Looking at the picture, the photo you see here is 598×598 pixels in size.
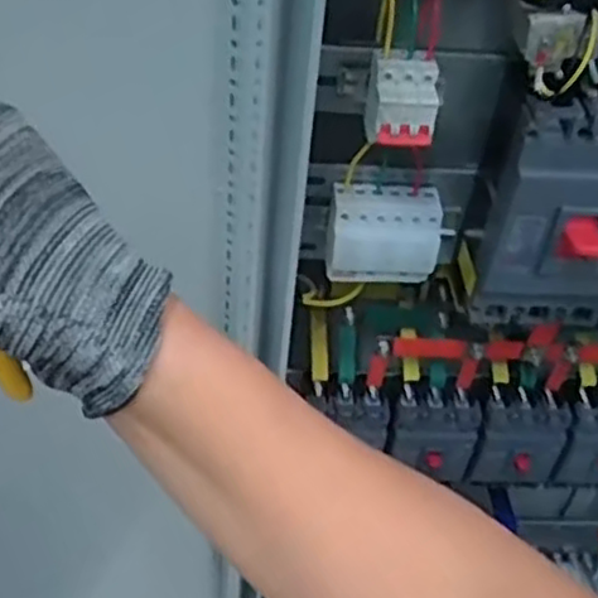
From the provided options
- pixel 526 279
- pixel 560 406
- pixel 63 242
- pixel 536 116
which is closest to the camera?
pixel 63 242

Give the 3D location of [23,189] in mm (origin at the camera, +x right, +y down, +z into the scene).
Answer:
(-88, -35, 266)

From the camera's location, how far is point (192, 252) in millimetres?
589

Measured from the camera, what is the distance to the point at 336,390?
1.046 metres

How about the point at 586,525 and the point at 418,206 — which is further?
the point at 586,525

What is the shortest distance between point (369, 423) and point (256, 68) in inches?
24.34

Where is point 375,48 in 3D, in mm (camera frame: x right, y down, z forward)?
(70, -231, 776)

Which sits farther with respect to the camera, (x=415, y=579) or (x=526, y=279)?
(x=526, y=279)

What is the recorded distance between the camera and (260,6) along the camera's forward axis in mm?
474

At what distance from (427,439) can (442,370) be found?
8.8 cm

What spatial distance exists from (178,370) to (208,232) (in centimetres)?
31.0

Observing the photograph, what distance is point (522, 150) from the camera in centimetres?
74.7

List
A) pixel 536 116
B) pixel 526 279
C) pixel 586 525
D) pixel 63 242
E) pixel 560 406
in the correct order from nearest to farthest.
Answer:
pixel 63 242 → pixel 536 116 → pixel 526 279 → pixel 560 406 → pixel 586 525

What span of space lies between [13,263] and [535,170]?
0.590 metres

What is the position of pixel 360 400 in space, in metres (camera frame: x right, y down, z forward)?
(0.076, 0.127, 1.044)

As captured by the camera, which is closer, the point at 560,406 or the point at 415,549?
the point at 415,549

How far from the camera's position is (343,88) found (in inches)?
31.00

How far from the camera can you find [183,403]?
11.01 inches

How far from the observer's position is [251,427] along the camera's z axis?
0.292 m

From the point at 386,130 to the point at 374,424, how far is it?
1.367 feet

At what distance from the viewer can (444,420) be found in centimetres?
104.1

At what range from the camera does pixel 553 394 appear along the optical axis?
3.531 ft

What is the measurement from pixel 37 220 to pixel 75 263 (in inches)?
0.72
